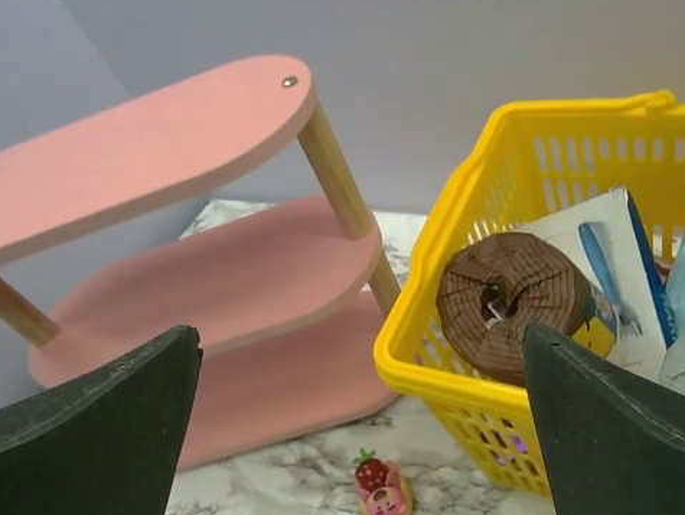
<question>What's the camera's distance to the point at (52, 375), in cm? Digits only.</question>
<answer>58.1</answer>
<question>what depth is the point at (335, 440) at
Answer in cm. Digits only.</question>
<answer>63.9</answer>
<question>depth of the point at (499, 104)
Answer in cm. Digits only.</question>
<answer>64.6</answer>
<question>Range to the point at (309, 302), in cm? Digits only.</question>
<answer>52.2</answer>
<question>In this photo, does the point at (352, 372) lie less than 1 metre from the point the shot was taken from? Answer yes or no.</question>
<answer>yes</answer>
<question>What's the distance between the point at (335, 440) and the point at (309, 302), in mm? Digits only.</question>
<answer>204</answer>
